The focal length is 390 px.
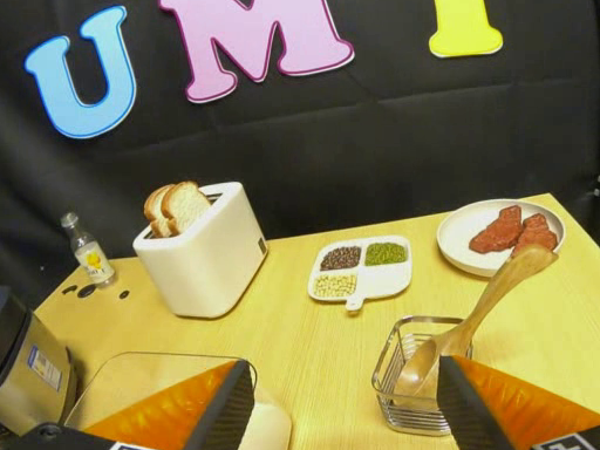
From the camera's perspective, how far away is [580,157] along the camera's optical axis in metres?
0.741

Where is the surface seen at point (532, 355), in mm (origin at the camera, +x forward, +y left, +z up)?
(333, -250, -170)

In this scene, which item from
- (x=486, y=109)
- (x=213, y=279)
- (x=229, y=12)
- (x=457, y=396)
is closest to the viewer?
(x=457, y=396)

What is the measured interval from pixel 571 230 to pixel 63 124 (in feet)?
3.633

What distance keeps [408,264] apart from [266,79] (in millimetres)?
489

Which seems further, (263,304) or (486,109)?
(486,109)

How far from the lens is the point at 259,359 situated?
0.469m

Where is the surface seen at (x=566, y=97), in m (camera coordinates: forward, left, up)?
(0.674, -0.625, 0.335)

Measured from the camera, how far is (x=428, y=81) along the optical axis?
0.688 meters

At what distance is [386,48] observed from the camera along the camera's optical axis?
0.660 metres

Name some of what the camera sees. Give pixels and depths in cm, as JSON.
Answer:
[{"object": "spoon", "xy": [484, 302], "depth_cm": 26.8}]

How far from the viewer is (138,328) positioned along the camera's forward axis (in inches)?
23.82

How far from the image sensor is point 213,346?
20.36 inches

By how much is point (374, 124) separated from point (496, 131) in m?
0.284

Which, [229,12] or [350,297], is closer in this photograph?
[350,297]

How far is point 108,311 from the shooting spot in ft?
2.250

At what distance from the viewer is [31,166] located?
0.808 metres

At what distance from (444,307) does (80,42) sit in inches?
37.45
